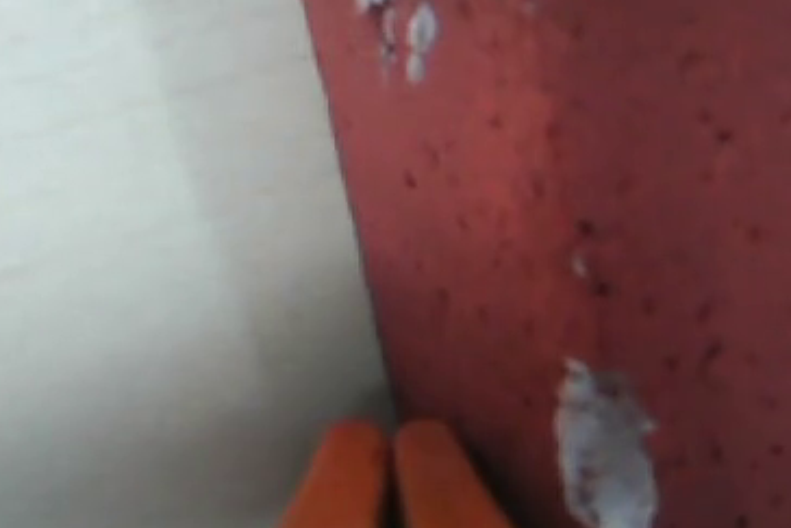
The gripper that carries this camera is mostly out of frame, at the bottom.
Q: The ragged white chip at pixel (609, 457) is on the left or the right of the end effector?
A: To reach the ragged white chip at pixel (609, 457), the hand has to go right.
